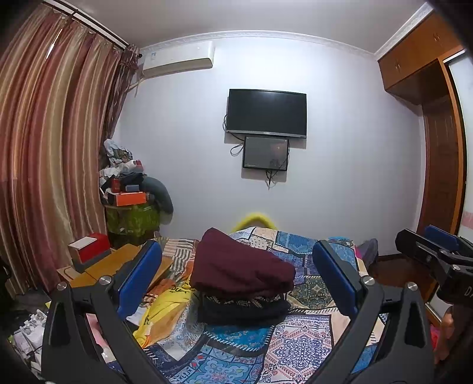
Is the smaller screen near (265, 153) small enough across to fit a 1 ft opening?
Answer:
no
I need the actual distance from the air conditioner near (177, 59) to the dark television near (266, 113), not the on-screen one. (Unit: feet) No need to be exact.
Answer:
4 ft
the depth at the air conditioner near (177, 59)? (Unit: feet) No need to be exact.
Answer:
5 ft
